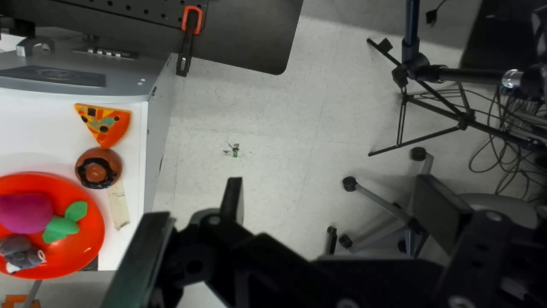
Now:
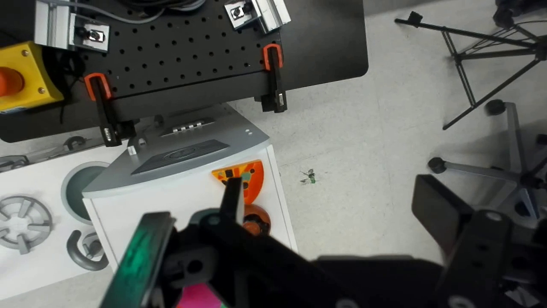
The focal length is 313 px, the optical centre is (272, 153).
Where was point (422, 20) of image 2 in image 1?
[390, 51]
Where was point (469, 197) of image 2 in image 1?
[366, 221]
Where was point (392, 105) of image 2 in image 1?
[333, 115]
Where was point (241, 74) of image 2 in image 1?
[156, 22]
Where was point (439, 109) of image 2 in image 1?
[372, 136]
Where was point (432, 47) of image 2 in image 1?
[389, 79]
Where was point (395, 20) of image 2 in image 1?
[367, 40]
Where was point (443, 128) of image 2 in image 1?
[369, 154]
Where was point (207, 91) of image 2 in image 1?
[114, 24]
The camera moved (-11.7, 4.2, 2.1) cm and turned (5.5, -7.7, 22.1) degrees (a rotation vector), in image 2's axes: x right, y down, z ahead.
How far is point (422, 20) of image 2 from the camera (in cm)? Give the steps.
Same point in image 1: (390, 51)
Lens distortion: small
Without the rotation = (390, 51) rotated by (-5.5, 7.7, -22.1) degrees = (391, 33)
Disparity in x = 391 - 422 = -31 px
Pixels from centre = 391 - 272 = 119 px
Depth = (focal length * move right - pixels from centre * move ahead) / disparity = (313 * (-11.7) - 119 * 2.1) / (-31) = (-3662.1 - 249.9) / (-31) = -3912 / (-31) = 126.2 cm
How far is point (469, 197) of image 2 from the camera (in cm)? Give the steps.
Same point in image 1: (366, 221)
Lens distortion: small
Without the rotation = (366, 221) rotated by (-5.5, 7.7, -22.1) degrees = (442, 205)
Disparity in x = 442 - 469 = -27 px
Pixels from centre = 442 - 272 = 170 px
Depth = (focal length * move right - pixels from centre * move ahead) / disparity = (313 * (-11.7) - 170 * 2.1) / (-27) = (-3662.1 - 357) / (-27) = -4019.1 / (-27) = 148.9 cm
